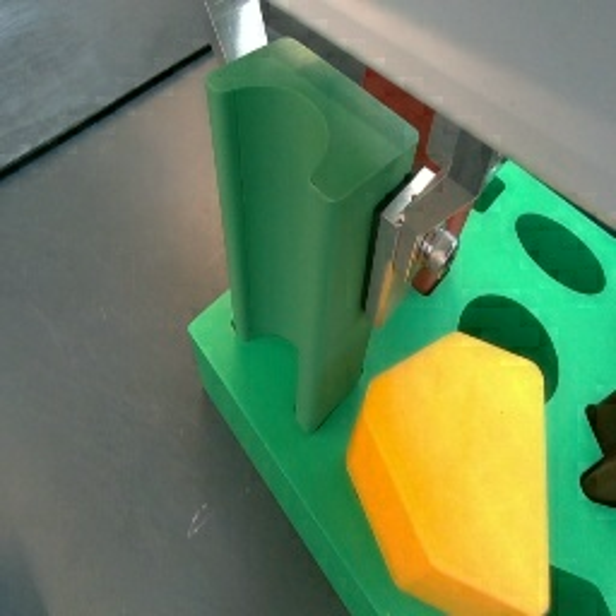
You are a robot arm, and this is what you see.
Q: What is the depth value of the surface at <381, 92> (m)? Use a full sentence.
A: Seen from the camera, the surface at <381, 92> lies at a depth of 0.172 metres.
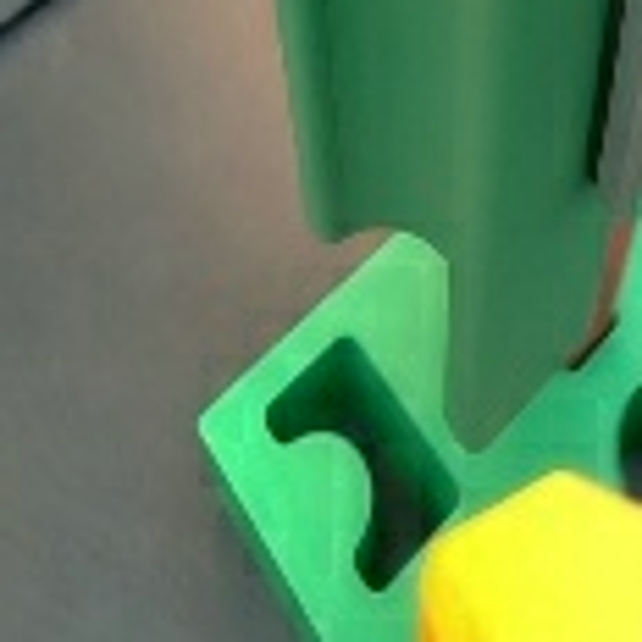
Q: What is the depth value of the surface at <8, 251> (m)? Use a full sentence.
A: Seen from the camera, the surface at <8, 251> lies at a depth of 0.395 metres.
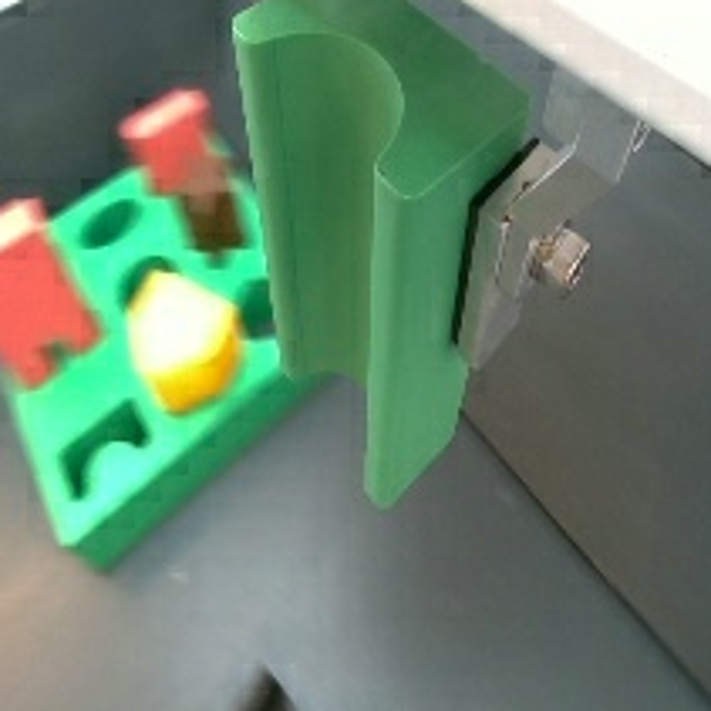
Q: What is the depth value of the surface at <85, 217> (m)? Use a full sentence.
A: Seen from the camera, the surface at <85, 217> lies at a depth of 0.480 metres.
